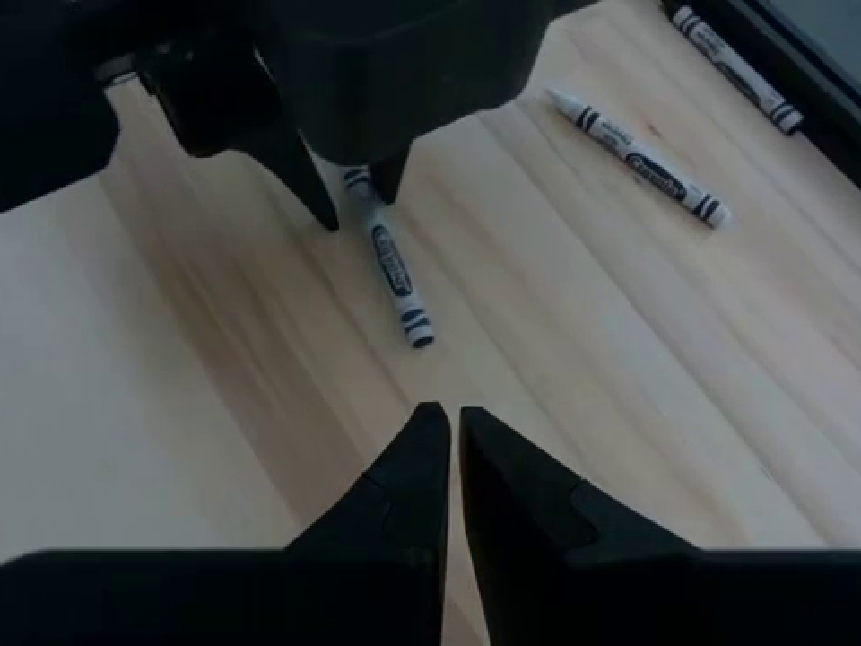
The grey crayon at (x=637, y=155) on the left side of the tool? Nope.
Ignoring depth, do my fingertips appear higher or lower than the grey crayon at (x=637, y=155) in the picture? Lower.
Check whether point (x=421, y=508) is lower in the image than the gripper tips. Yep.
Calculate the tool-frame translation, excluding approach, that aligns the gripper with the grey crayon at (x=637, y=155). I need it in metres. right: 0.085, up: 0.038
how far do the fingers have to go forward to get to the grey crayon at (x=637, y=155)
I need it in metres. 0.154
